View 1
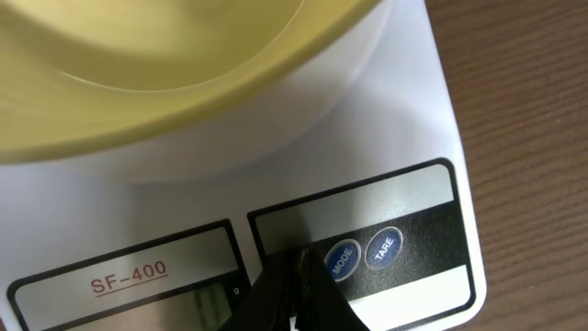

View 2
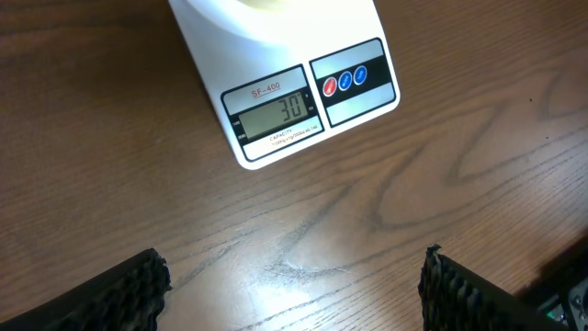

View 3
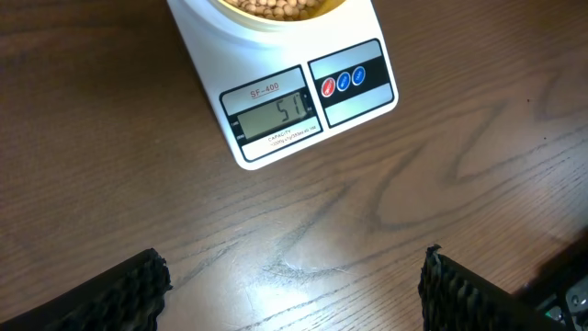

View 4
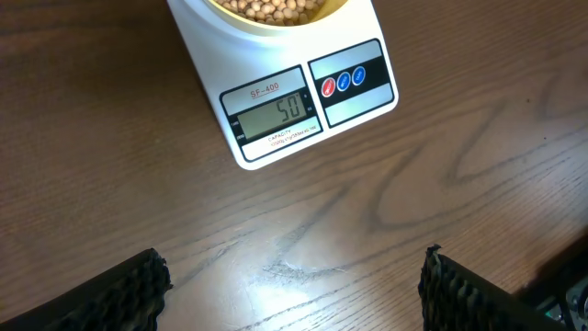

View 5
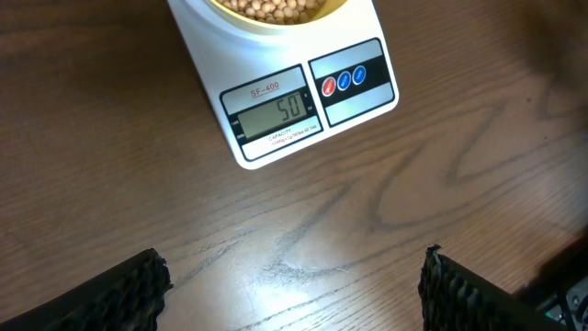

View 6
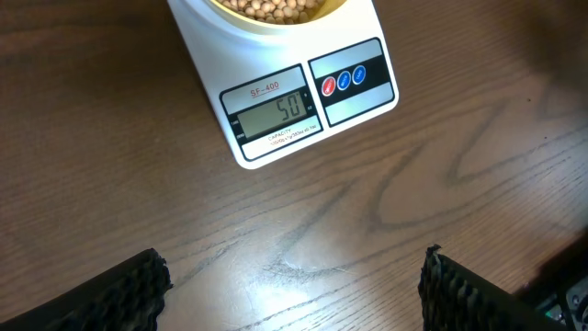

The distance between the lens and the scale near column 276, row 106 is 22.7 cm.
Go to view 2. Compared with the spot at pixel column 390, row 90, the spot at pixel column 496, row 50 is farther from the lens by 5.1 cm.
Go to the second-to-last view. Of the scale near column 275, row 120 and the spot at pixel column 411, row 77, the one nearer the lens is the scale near column 275, row 120.
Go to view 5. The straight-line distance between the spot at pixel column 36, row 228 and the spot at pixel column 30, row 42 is 12.6 cm.
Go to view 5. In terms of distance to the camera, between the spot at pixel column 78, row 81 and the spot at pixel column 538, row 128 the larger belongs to the spot at pixel column 538, row 128.
